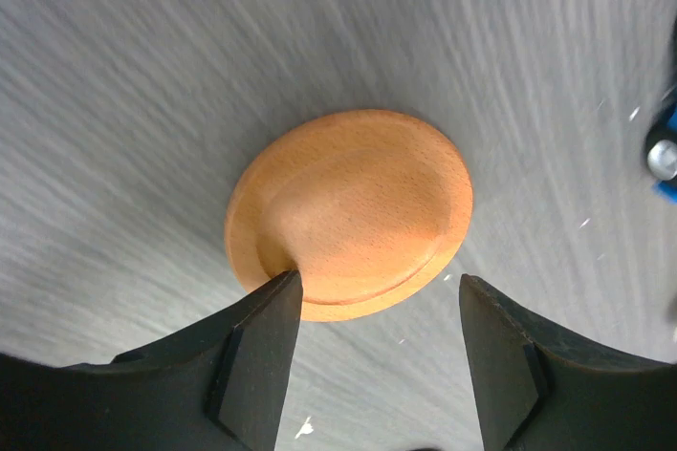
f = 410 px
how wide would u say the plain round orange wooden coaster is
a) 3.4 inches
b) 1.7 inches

a

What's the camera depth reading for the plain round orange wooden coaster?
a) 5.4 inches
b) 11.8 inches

a

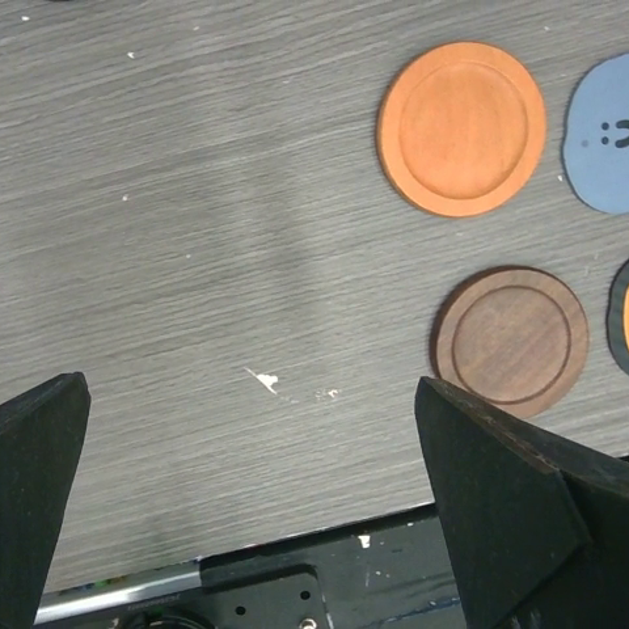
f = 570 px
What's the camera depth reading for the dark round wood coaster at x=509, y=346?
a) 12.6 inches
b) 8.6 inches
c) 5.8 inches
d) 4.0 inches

a

